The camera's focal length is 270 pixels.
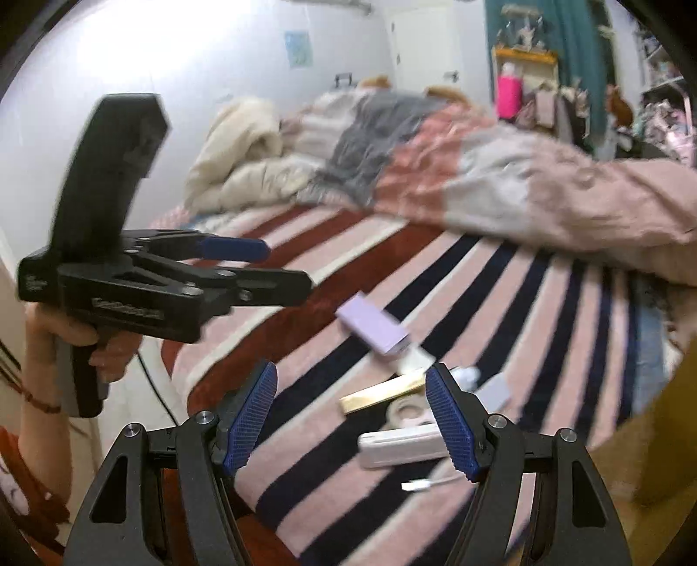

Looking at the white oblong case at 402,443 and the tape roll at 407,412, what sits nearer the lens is the white oblong case.
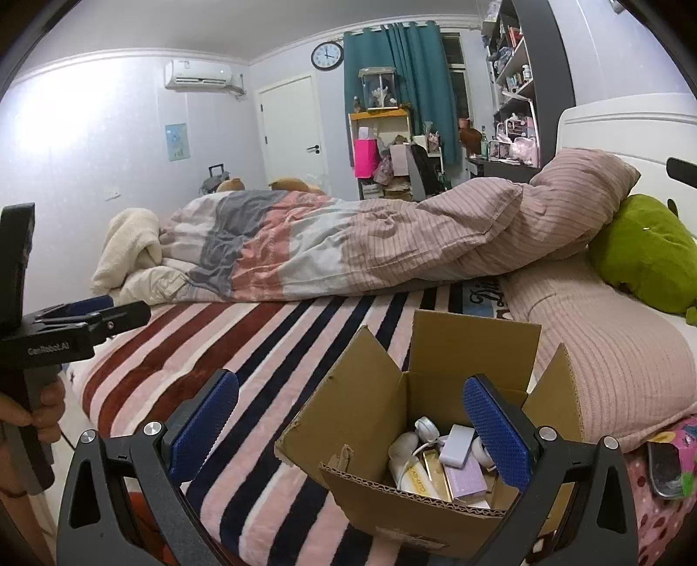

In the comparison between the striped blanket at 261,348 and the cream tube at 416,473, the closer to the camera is the cream tube.
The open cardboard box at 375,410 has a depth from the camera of 23 centimeters.
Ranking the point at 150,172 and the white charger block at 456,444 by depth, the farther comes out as the point at 150,172.
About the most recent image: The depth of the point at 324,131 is 271 centimeters.
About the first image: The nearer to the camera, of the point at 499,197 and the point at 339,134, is the point at 499,197.
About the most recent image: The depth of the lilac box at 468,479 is 20 centimeters.
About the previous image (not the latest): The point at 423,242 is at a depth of 44 centimeters.
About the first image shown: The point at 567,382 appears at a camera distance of 21 centimeters.
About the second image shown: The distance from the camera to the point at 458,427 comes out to 25 centimeters.
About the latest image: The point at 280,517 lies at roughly 22 centimeters from the camera.
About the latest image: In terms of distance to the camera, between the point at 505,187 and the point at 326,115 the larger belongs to the point at 326,115.
